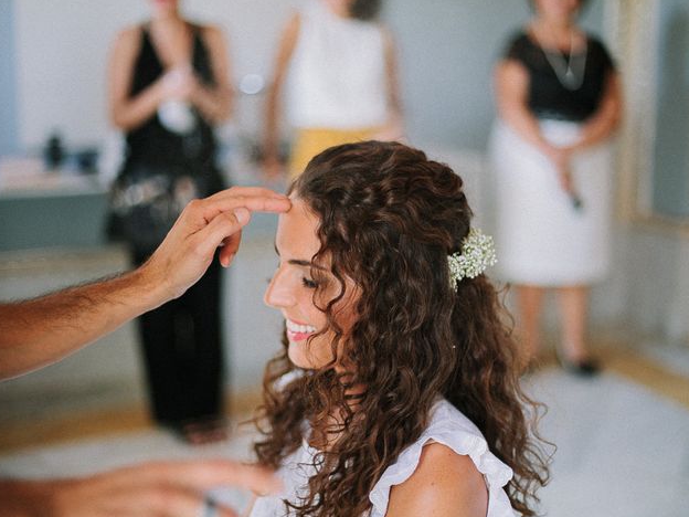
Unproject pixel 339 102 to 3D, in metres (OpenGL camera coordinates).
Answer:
(-0.02, 0.70, -3.97)

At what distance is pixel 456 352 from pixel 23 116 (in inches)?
107

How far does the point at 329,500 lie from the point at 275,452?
0.32m

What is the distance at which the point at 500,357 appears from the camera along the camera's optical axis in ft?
5.51

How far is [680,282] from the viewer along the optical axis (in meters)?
4.99

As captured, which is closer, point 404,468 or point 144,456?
point 404,468

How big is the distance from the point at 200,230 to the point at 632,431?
2783 millimetres

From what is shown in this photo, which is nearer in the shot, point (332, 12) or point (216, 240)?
point (216, 240)

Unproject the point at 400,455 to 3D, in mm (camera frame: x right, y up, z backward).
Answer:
(92, -325, -1463)

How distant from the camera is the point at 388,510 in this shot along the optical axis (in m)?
1.43

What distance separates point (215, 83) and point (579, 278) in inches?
78.9

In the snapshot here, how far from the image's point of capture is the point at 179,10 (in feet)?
12.2

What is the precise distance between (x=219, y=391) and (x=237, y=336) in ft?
1.60

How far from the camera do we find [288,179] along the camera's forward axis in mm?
4075

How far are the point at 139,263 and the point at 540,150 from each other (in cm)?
193

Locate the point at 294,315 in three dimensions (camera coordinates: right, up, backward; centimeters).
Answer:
(-9, -10, -156)

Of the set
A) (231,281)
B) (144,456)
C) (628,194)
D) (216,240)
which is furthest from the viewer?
(628,194)

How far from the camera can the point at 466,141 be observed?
465 centimetres

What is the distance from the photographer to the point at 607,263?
4.52 m

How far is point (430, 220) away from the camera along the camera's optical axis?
1.54 meters

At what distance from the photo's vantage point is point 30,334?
1245mm

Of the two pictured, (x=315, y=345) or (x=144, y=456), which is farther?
(x=144, y=456)

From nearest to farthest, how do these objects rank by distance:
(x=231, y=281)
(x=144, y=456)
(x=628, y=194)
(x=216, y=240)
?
(x=216, y=240) → (x=144, y=456) → (x=231, y=281) → (x=628, y=194)
